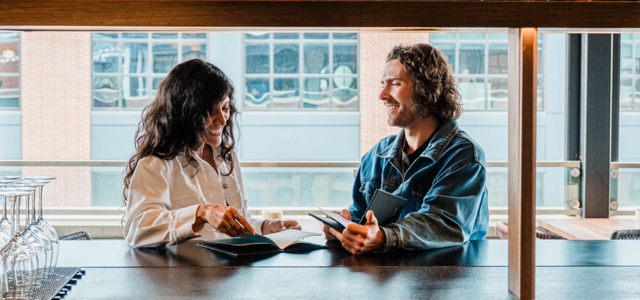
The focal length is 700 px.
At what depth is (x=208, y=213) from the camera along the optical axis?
86.3 inches

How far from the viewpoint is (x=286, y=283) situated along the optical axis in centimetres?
176

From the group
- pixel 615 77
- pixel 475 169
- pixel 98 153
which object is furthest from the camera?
pixel 98 153

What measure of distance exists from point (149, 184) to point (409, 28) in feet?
3.83

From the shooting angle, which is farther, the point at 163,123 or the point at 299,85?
the point at 299,85

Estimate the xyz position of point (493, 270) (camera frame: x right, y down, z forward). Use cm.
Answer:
(47, 33, 191)

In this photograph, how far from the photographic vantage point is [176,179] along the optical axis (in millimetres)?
2530

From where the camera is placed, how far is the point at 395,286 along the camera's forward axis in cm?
173

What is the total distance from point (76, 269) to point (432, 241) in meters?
1.09

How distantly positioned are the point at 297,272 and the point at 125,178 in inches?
40.3

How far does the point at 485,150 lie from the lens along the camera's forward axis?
7.05m

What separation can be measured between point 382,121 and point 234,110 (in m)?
4.63

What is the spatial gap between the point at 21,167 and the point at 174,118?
3844 millimetres

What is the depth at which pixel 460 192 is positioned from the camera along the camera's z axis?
242 centimetres

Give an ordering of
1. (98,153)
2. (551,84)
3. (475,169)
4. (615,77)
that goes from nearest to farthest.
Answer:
(475,169) < (615,77) < (551,84) < (98,153)

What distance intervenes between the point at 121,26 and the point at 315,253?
3.09ft

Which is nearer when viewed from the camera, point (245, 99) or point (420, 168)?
point (420, 168)

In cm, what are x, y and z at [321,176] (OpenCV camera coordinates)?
(1, 21, 558)

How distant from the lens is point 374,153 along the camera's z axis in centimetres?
289

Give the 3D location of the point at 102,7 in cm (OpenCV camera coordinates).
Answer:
(-49, -32, 156)

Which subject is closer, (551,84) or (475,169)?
(475,169)

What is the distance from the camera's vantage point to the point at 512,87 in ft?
5.57

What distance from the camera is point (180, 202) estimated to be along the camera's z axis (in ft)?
8.30
